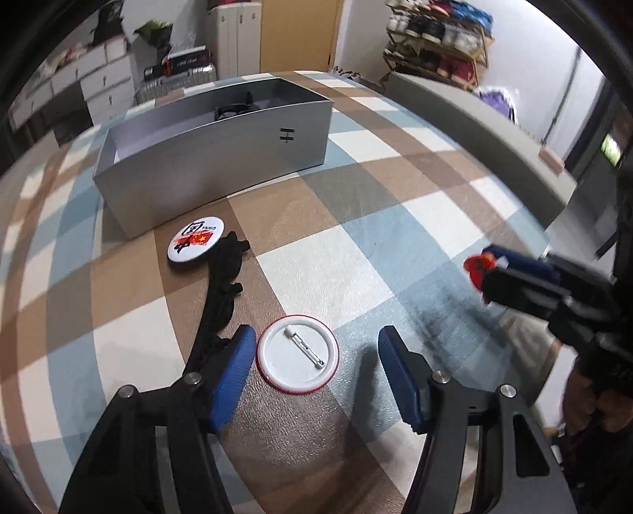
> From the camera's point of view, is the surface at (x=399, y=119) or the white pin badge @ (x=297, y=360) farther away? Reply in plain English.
I think the surface at (x=399, y=119).
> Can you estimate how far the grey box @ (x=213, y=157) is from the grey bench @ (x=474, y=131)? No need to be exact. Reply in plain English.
roughly 15 inches
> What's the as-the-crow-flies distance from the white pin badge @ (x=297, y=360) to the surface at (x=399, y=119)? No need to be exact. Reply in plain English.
They're about 15 inches apart.
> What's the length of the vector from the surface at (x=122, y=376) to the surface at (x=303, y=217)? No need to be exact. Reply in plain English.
I'd say 6 inches.
